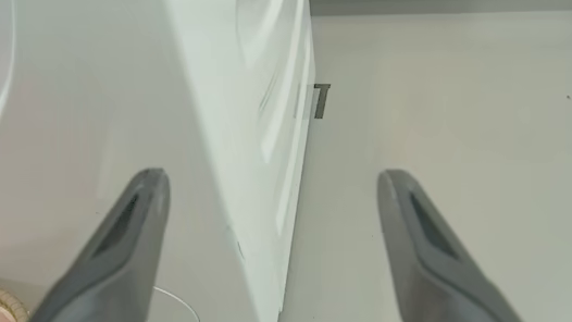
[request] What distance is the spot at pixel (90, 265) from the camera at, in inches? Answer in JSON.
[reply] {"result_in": 3.2}
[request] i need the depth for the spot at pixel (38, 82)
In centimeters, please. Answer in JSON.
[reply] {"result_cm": 25.9}
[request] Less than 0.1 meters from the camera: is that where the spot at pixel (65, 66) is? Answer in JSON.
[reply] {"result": false}
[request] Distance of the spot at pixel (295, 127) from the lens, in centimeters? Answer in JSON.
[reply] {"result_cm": 58.1}
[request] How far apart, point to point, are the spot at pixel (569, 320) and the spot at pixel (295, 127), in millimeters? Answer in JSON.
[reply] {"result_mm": 309}
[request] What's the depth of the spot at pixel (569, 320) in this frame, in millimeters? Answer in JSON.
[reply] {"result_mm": 450}
